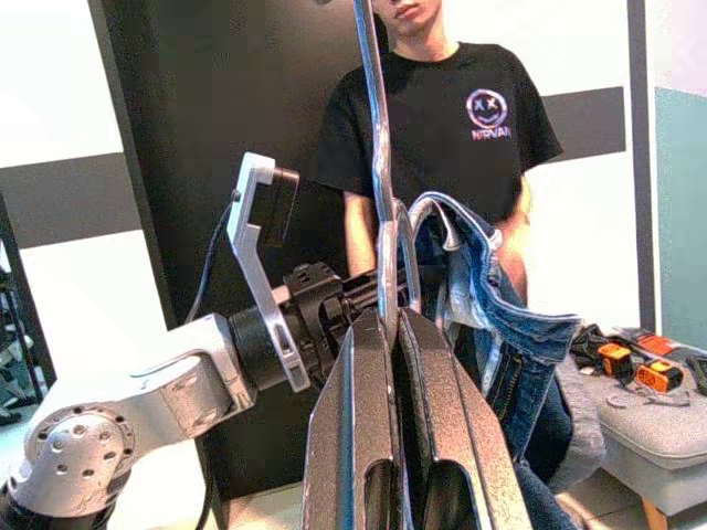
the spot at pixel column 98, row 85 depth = 108.8 cm
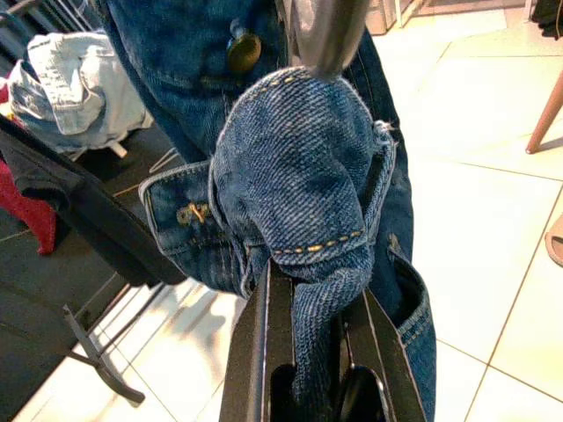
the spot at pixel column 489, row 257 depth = 88.5 cm
